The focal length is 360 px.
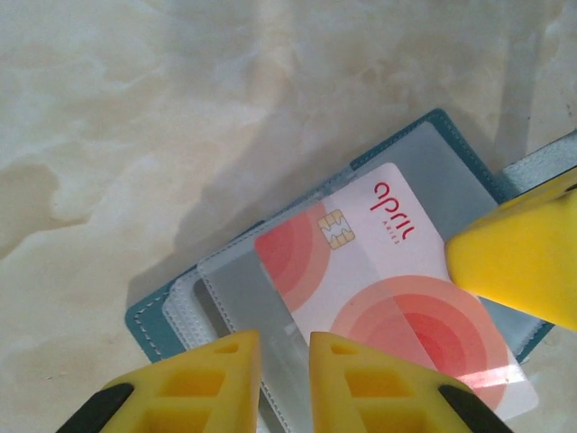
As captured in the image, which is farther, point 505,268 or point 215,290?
point 215,290

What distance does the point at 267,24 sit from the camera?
0.154 metres

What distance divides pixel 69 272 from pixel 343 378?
95mm

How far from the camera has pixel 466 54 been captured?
0.183 m

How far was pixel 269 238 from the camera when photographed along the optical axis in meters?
0.121

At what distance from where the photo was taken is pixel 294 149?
145 millimetres

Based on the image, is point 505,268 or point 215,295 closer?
point 505,268

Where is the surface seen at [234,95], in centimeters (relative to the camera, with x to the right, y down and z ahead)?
(-1.9, -5.0, 14.3)

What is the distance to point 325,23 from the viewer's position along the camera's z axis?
162 mm

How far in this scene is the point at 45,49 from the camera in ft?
0.415

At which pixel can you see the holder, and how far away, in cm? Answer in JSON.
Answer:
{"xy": [424, 153], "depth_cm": 15.7}

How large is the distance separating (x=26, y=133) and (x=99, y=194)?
0.032m

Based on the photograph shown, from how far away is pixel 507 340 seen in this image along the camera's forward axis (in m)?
0.137

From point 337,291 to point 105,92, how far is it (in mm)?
110

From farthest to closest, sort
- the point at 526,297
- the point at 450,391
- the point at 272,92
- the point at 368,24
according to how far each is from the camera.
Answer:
1. the point at 368,24
2. the point at 272,92
3. the point at 526,297
4. the point at 450,391

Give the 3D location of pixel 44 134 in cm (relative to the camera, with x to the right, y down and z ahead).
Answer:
(-8.2, -2.9, 12.1)

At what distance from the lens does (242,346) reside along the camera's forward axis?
8.0 cm

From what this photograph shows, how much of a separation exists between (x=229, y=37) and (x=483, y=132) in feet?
0.426
